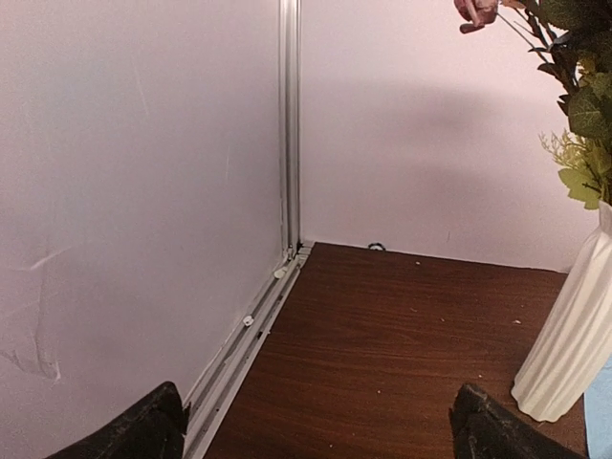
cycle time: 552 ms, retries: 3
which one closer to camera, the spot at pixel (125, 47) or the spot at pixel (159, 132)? The spot at pixel (125, 47) is nearer the lens.
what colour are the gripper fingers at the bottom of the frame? The gripper fingers are black.
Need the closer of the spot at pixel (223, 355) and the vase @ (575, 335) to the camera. That's the vase @ (575, 335).
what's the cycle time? 552 ms
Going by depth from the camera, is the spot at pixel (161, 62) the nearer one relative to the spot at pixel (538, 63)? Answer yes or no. Yes.
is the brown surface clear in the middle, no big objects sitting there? Yes, the middle of the brown surface has no big objects on it.
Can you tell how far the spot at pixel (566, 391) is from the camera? Looks like 23.4 centimeters.
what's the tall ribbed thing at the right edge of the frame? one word Vase
